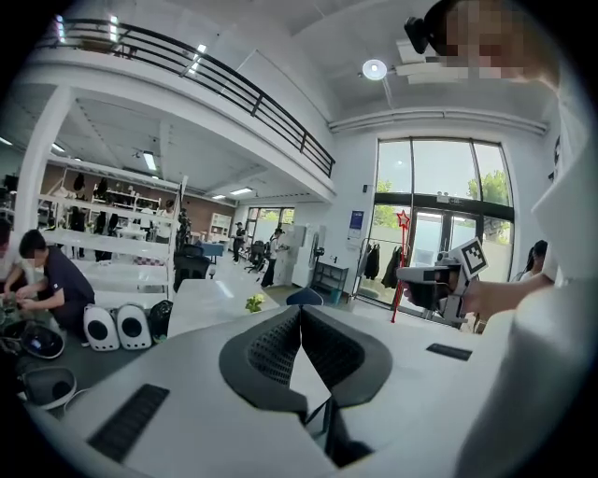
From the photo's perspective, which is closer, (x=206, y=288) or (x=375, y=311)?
(x=206, y=288)

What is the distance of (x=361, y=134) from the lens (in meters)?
3.872

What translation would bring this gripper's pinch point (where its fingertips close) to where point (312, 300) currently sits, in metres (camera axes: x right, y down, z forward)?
(0.103, 0.535, 1.117)

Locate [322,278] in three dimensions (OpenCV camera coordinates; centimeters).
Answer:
(67.3, 127.9, 410.9)

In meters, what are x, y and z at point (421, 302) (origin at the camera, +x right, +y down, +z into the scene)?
(0.277, 0.151, 0.246)

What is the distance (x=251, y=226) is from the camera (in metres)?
6.549

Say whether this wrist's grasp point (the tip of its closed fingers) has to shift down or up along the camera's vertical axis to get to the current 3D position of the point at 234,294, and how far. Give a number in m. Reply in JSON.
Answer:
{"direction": "down", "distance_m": 0.433}

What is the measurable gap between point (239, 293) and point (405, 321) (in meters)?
3.642

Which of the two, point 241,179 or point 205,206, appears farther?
point 205,206

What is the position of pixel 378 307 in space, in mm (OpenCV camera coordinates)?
(2124, 1941, 3303)

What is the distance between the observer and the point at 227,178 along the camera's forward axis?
4.264 metres

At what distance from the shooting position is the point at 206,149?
255.3 cm

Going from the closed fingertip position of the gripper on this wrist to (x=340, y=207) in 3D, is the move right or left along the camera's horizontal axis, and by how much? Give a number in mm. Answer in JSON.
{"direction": "right", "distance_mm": 1190}

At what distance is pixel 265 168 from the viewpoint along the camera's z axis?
2.961 meters

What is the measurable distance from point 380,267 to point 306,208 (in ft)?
9.666

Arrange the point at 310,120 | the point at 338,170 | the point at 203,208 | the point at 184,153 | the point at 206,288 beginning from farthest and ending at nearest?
the point at 203,208
the point at 338,170
the point at 310,120
the point at 184,153
the point at 206,288

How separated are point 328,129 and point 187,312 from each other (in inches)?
219.14

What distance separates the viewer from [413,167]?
3.122 m

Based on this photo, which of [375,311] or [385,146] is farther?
[385,146]

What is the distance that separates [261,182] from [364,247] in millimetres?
3706

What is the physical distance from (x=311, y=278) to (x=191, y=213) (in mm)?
6006

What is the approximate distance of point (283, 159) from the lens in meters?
2.608

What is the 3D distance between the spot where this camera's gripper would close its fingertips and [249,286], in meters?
1.408

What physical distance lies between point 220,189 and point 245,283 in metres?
4.941

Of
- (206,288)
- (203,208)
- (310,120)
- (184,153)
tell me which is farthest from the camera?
(203,208)

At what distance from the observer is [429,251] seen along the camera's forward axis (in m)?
2.851

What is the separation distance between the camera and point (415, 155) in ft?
10.149
